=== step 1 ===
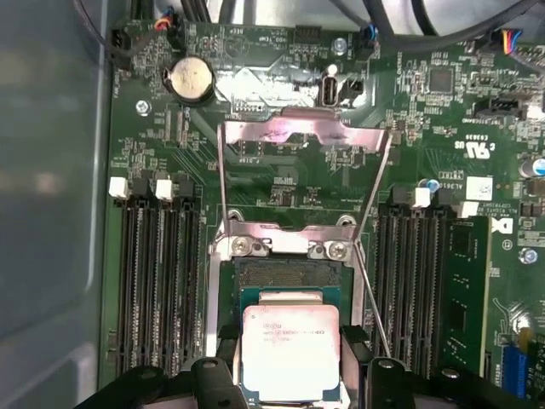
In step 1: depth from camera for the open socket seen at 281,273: 0.156m.
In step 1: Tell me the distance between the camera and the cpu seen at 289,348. 0.140m.
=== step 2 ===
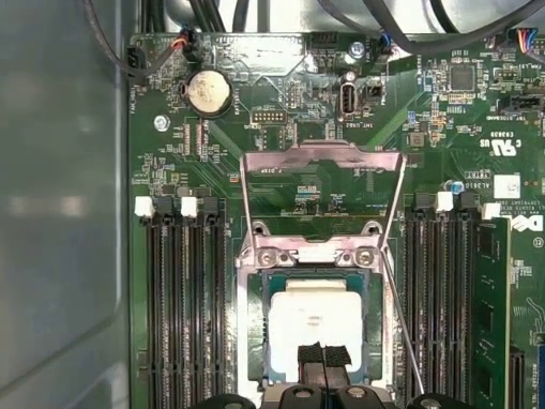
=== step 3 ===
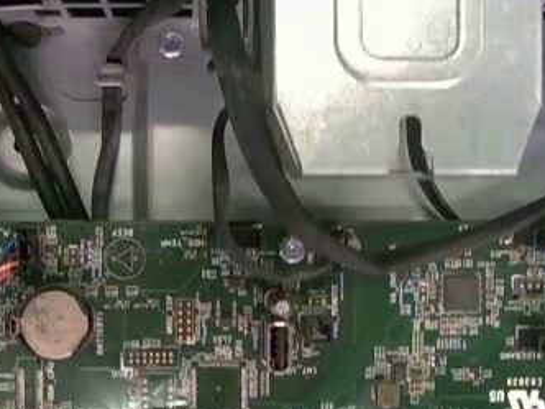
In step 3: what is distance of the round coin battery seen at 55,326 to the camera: 0.185m.
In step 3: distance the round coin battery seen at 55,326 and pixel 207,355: 0.047m.
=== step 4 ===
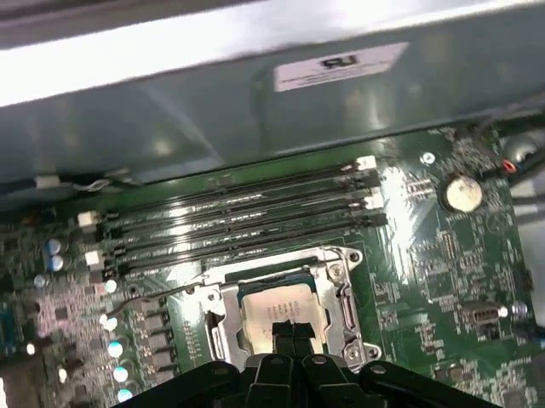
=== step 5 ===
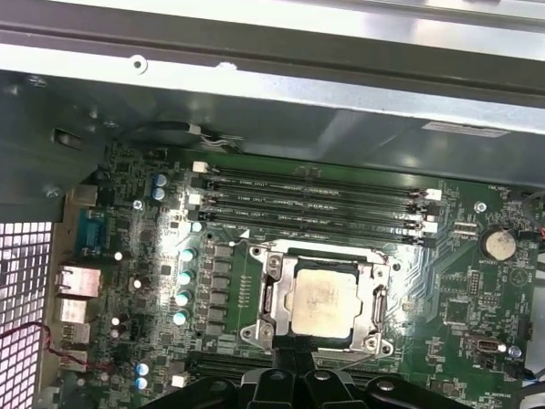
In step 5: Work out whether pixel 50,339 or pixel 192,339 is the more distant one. Pixel 192,339.
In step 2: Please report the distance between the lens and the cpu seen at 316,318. 0.200m.
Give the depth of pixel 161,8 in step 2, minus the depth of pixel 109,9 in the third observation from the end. 0.034m.
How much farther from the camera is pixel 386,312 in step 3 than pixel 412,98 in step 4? 0.078m.
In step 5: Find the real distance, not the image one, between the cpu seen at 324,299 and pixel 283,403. 0.145m.
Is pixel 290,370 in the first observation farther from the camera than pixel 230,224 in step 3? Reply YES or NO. NO.
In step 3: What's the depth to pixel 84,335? 0.185m.
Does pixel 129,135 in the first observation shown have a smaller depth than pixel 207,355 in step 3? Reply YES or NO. YES.
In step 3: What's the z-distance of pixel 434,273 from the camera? 0.206m.
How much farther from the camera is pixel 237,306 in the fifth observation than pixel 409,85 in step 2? 0.039m.
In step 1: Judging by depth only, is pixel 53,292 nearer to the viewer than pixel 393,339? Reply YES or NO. YES.
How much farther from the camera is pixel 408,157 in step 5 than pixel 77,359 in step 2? 0.031m.
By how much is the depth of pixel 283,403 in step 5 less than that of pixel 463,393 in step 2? 0.109m.
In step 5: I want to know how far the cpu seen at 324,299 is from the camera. 0.235m.
